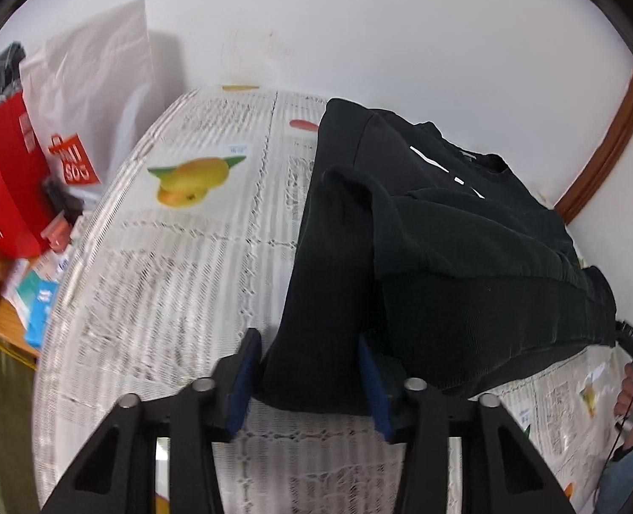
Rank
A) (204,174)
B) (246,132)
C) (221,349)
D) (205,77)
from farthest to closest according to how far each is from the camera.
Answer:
(205,77)
(246,132)
(204,174)
(221,349)

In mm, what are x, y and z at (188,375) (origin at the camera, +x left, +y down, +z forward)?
(67, 62, 115)

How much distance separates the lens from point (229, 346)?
0.428ft

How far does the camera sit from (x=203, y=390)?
0.068 metres

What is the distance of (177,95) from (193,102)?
0.362 ft

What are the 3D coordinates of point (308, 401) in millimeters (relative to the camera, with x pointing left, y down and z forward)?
(4, 67, 107)

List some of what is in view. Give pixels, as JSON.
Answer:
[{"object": "black cotton sweatshirt", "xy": [460, 245]}, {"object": "fruit-printed lace tablecloth", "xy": [177, 279]}]

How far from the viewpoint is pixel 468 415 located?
59 mm

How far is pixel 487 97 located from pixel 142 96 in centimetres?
59.1

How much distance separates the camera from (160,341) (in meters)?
0.120

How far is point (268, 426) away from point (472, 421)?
0.320 ft

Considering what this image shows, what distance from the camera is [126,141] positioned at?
0.277m

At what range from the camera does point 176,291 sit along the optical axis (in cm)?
13.9

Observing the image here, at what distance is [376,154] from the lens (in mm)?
248

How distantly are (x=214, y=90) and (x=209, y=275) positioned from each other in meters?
0.316

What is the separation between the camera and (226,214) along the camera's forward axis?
7.12 inches

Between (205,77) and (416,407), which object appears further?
(205,77)

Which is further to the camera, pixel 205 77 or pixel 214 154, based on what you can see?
pixel 205 77
